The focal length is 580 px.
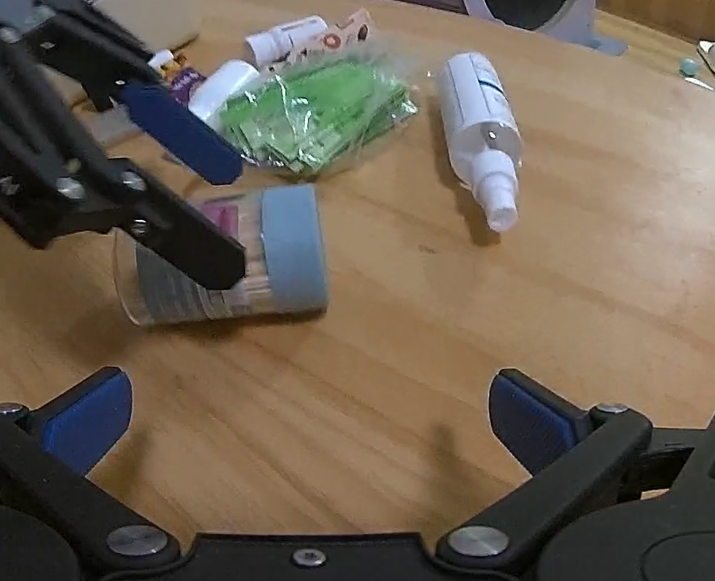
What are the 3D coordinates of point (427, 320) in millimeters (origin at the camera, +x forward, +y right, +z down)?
(235, 28, 12)

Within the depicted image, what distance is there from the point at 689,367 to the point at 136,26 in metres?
0.421

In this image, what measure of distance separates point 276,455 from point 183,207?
3.55 inches

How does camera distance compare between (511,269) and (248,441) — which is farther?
(511,269)

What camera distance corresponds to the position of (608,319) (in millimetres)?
229

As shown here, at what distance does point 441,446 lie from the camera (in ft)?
0.643

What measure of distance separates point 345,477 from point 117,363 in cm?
10.5

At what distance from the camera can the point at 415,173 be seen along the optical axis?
11.90 inches

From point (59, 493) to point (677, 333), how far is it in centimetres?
23.3

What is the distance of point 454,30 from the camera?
0.433m

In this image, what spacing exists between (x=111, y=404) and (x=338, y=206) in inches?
7.21

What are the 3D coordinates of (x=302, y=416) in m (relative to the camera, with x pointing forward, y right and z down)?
(0.207, -0.019, 0.046)

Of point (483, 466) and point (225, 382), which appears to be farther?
point (225, 382)

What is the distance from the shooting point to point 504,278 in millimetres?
249

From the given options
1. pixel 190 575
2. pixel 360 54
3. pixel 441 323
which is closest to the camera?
pixel 190 575

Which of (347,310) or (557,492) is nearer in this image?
(557,492)

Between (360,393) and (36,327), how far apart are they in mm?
150

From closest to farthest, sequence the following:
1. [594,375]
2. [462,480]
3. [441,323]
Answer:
1. [462,480]
2. [594,375]
3. [441,323]

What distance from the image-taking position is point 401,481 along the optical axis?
188 mm

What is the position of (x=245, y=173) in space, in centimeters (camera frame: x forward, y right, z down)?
(30.9, -6.1, -6.3)

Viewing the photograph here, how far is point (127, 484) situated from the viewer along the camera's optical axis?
18.6 centimetres

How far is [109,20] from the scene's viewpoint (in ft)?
0.695

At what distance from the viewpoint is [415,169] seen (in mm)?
304
